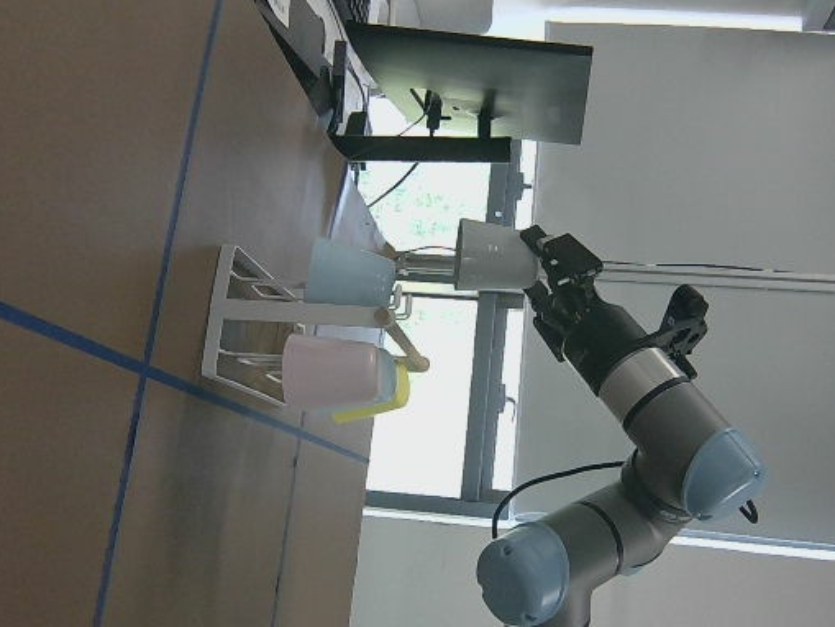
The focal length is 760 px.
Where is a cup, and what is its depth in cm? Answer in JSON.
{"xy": [346, 274], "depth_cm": 72.6}
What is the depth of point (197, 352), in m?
0.713
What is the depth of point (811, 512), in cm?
241.7
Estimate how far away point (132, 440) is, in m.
0.614
